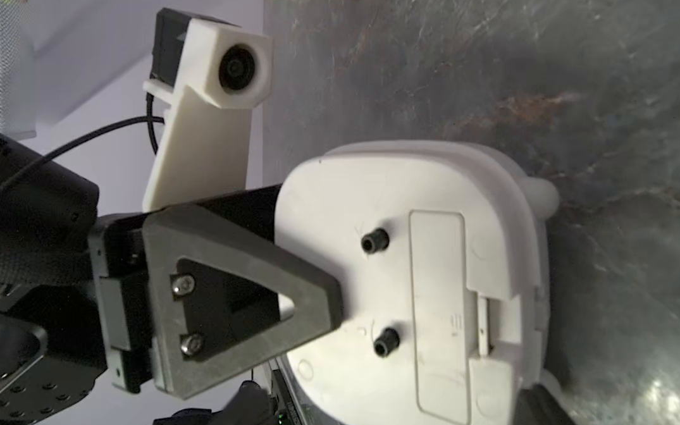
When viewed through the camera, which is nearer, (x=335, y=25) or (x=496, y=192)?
(x=496, y=192)

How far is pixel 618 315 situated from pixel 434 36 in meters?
0.136

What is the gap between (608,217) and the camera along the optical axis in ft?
0.379

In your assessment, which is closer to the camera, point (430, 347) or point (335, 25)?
point (430, 347)

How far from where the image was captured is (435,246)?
117 millimetres

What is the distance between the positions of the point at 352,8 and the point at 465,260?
0.236m

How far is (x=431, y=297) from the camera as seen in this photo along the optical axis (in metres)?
0.121

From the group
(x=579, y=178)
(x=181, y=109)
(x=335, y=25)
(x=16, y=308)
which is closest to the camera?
(x=579, y=178)

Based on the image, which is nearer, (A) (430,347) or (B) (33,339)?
(A) (430,347)

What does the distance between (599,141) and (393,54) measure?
0.473 feet

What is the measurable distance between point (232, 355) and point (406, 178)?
83 mm

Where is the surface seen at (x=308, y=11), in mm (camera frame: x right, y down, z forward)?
(-28, -181, 400)

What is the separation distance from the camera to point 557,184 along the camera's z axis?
0.132 meters

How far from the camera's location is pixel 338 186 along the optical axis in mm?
134

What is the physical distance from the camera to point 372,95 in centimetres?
26.8

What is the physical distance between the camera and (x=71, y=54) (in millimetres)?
626

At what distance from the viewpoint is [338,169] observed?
0.132 metres

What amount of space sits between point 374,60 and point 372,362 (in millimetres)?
183

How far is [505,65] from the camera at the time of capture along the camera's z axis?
0.495ft

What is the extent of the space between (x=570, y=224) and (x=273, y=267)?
3.77 inches

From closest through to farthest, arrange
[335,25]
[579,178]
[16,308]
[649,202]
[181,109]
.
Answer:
[649,202] → [579,178] → [181,109] → [16,308] → [335,25]

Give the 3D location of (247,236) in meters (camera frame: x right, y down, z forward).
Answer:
(-0.031, 0.007, 0.155)

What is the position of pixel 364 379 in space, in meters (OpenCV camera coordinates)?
(0.009, 0.049, 0.142)
